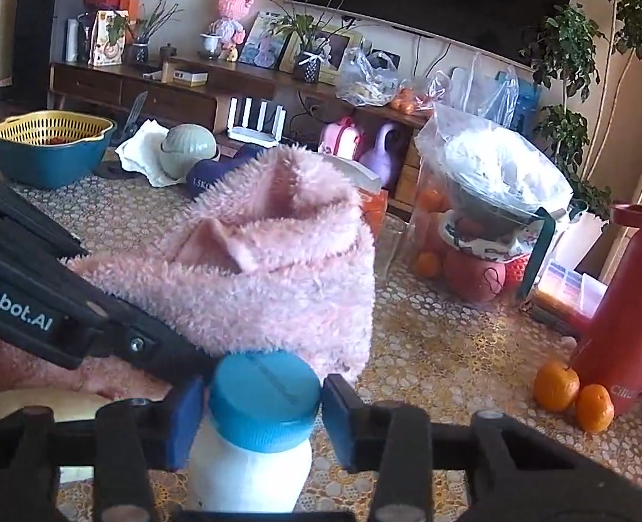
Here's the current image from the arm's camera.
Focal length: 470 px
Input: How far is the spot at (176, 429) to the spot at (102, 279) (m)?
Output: about 0.071 m
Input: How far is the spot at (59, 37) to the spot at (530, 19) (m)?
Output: about 2.405 m
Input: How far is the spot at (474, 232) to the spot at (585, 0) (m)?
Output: about 1.535 m
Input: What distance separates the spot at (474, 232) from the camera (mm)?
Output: about 552 mm
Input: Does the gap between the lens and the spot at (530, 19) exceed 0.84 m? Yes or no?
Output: yes
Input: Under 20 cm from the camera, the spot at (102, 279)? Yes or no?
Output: yes
